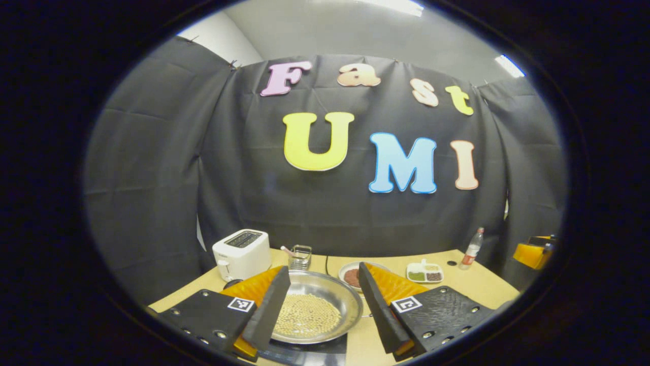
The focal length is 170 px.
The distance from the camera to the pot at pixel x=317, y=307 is 31.8 cm.
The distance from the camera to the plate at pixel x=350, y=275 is 54.4 cm.
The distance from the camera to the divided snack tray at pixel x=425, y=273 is 49.5 cm.
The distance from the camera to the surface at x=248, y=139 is 79.4 cm.
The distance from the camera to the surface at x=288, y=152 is 78.1 cm.
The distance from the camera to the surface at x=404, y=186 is 75.1 cm.
